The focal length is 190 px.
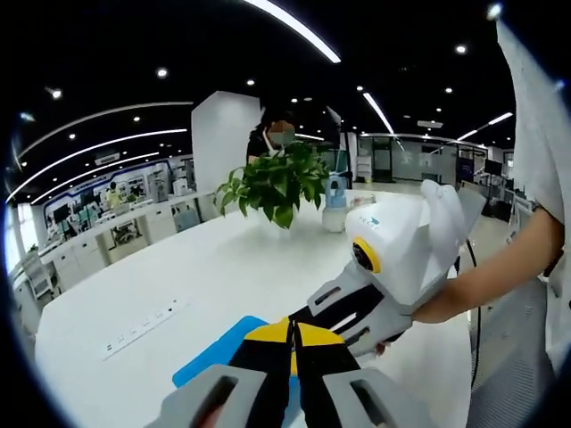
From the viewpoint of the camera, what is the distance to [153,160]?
4.070m

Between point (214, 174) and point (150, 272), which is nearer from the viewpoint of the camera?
point (150, 272)

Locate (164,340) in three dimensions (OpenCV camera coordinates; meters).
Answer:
(-0.256, 0.219, 0.258)

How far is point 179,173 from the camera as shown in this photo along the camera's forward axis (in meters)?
4.050

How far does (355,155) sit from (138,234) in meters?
6.462

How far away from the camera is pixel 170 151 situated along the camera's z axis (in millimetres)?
4327

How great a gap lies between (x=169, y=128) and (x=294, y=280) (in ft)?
16.179

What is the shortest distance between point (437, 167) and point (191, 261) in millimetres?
6497

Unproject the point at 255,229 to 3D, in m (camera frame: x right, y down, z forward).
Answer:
(-0.169, 0.002, 0.812)

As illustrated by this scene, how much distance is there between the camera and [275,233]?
749 mm

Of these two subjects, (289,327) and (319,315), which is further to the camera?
(319,315)

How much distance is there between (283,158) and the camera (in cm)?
60.8

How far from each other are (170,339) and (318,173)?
0.639m

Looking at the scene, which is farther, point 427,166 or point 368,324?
point 427,166

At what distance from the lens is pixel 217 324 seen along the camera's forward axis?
316 mm

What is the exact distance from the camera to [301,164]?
1.985 feet

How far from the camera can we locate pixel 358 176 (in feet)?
18.261

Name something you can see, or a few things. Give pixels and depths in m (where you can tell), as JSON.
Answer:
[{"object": "container", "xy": [215, 361]}, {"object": "potted plant", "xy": [277, 183], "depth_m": 0.527}]
